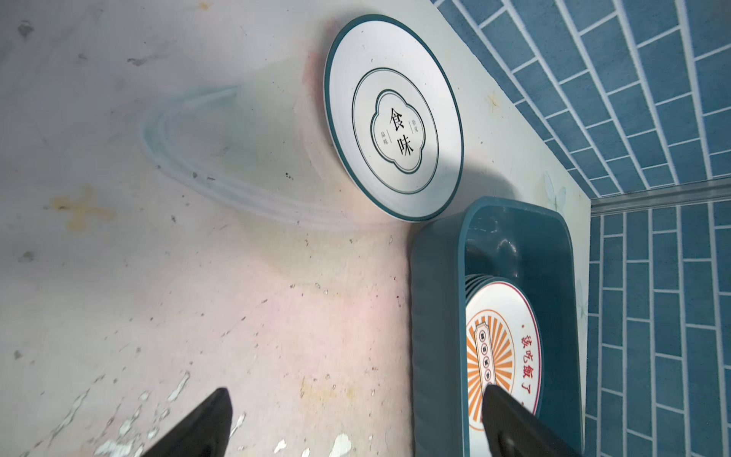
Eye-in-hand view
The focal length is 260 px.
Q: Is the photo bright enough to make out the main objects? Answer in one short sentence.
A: Yes, the lighting is bright enough to see the main objects clearly.
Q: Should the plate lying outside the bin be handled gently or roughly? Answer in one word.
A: Gently
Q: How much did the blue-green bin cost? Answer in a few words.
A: Can't tell from the photo.
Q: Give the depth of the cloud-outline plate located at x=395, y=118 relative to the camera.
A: Maybe 25.9cm.
